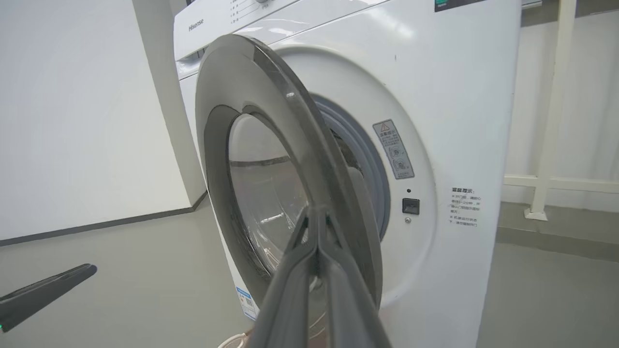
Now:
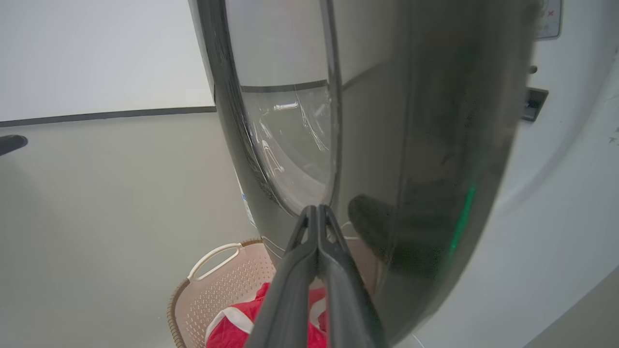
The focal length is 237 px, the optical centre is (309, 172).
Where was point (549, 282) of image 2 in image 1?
[467, 302]
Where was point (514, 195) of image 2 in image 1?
[429, 251]
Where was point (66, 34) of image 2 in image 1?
[53, 158]
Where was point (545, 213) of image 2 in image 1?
[445, 259]
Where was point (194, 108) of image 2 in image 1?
[177, 210]
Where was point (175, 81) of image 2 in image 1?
[158, 188]
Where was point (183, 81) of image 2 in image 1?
[166, 187]
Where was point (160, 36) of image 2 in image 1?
[146, 151]
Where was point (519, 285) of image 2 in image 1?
[454, 310]
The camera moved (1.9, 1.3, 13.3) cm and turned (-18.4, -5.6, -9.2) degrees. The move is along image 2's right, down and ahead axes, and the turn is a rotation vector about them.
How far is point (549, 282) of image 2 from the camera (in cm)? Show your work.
Same point in image 1: (467, 302)
Lens distortion: too large to triangulate
Estimated depth ~ 17.2 cm
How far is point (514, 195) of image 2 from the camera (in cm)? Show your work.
Same point in image 1: (429, 251)
Lens distortion: small
Without the rotation = (429, 251) rotated by (18.4, 5.6, 9.2) degrees = (442, 194)
Parallax in x = 442 - 514 = -72 px
Pixels from centre = 442 - 309 = 133 px
Depth = (focal length * move right - pixels from centre * move ahead) / parallax = (237 * 1.9 - 133 * 13.3) / (-72) = (450.3 - 1768.9) / (-72) = -1318.6 / (-72) = 18.3 cm
